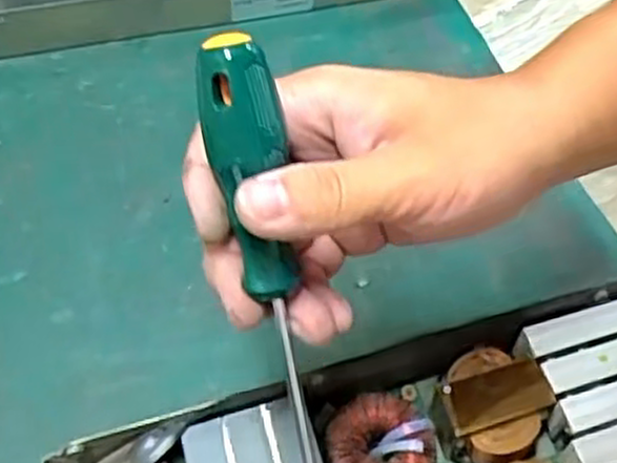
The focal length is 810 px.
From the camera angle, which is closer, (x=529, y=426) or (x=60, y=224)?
(x=529, y=426)

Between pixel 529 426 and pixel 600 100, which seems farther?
pixel 529 426

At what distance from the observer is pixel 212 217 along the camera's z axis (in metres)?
0.275

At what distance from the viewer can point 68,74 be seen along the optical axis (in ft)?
1.830

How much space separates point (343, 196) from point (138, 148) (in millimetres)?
294

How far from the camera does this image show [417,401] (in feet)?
1.388

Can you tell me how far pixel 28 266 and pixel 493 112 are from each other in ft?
0.985

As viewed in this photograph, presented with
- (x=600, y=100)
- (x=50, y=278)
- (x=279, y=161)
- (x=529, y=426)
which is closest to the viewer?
(x=279, y=161)

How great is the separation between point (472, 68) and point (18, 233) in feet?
1.037

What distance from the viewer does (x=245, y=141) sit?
258 millimetres

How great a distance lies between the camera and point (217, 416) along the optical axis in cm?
37.8

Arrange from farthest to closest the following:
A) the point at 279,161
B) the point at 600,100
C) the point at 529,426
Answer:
the point at 529,426 → the point at 600,100 → the point at 279,161

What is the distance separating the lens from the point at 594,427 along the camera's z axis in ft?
1.248

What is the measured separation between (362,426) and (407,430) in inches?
0.81

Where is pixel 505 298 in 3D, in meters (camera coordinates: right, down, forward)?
(0.110, 0.037, 0.460)

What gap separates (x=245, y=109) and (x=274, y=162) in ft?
0.065

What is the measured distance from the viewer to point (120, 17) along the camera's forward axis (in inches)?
22.09

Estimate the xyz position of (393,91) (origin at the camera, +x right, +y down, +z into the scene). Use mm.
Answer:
(29, -48, 274)

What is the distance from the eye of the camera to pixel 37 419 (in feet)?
1.398

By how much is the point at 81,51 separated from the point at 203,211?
338 mm

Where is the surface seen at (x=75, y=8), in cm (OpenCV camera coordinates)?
(-15.8, -15.1, 54.5)

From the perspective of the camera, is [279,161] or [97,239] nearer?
[279,161]

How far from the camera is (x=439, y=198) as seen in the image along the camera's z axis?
0.870 feet
